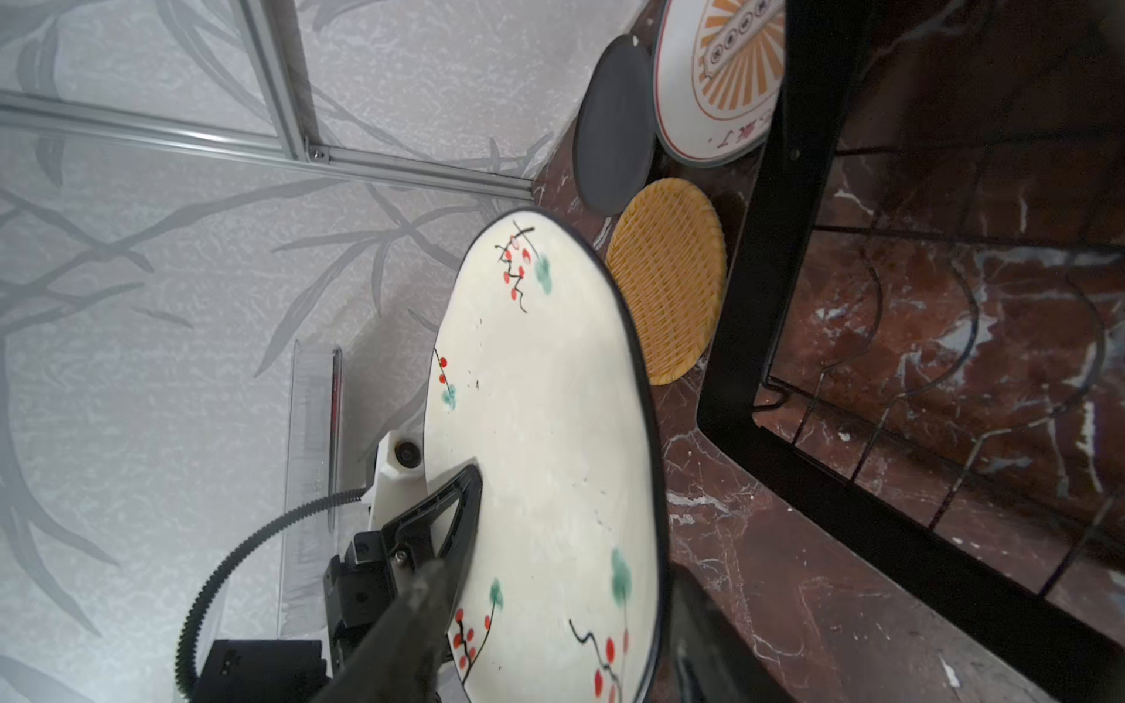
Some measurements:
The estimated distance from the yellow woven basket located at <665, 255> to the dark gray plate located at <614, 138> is 16.6 cm.
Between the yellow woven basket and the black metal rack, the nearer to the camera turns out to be the black metal rack.
